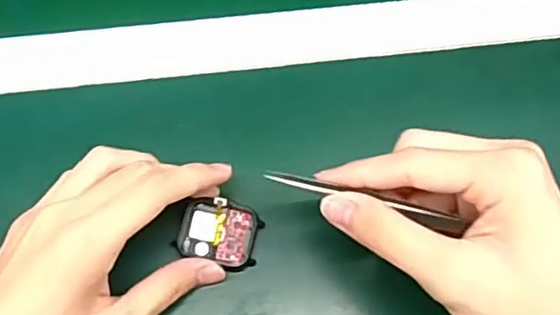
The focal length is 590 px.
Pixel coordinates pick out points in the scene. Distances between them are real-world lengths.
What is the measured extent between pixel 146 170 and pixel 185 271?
62 millimetres

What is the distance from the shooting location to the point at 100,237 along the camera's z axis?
27.5cm

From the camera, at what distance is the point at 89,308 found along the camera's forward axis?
11.25 inches

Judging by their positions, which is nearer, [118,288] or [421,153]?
[421,153]

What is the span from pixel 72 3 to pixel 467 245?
0.345 metres

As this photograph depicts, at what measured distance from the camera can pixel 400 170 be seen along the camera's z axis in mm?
274

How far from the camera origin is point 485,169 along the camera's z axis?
259mm

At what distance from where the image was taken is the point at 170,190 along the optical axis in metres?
0.298

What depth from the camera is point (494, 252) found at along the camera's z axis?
255 millimetres

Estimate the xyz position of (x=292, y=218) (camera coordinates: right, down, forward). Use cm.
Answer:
(0.8, 3.7, 35.9)

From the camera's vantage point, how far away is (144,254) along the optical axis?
328 mm

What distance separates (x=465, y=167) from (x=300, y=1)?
0.933ft

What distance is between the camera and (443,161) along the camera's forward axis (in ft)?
0.871

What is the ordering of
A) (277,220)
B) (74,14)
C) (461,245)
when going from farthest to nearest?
1. (74,14)
2. (277,220)
3. (461,245)

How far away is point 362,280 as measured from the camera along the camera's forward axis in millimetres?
342

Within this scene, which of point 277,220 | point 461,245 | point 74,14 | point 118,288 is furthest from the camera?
point 74,14

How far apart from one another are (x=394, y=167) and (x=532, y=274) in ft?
0.242

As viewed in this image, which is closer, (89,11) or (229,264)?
(229,264)

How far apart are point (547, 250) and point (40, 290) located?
228 millimetres

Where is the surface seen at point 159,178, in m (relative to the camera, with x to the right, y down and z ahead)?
(-0.061, 0.011, 0.295)

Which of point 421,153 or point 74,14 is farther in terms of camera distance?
point 74,14

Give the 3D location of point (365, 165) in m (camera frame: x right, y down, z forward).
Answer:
(0.041, 0.004, 0.285)
